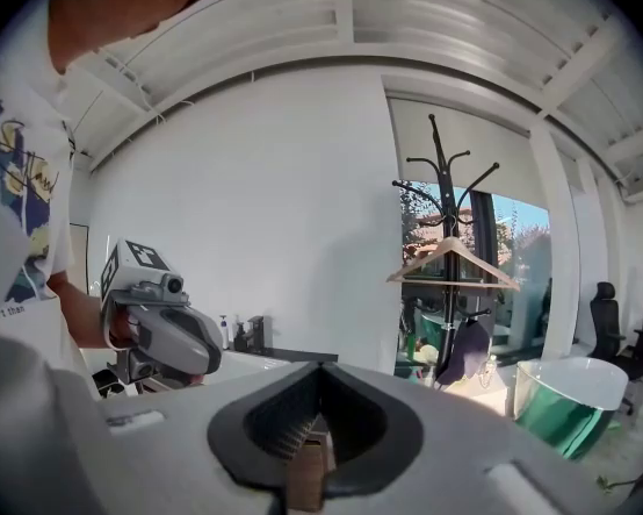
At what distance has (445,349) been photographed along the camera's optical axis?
47.7 centimetres

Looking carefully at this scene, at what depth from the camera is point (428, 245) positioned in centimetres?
107.6

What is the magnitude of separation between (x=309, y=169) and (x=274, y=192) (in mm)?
221

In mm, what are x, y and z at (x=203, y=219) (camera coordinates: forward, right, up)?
(936, -706, 241)

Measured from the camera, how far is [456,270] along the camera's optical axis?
50.6 centimetres

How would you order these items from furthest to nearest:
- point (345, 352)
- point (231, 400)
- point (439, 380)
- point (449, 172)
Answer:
point (345, 352) → point (449, 172) → point (439, 380) → point (231, 400)

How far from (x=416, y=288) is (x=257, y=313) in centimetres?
96.5

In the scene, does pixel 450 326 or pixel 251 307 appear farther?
pixel 251 307

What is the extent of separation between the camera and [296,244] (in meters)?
0.85

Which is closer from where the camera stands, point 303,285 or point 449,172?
point 449,172

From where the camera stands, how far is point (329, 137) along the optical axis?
89.1cm

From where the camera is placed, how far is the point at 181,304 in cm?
16.4

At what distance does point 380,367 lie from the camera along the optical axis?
2.462 ft

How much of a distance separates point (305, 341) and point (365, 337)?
291 millimetres

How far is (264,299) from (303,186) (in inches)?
24.07

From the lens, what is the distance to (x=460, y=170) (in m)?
0.94

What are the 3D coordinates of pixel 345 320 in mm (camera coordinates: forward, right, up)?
(792, 113, -297)

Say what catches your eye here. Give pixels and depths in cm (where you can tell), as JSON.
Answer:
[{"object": "hanger", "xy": [450, 264]}, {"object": "rack", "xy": [447, 172], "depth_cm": 54.0}]
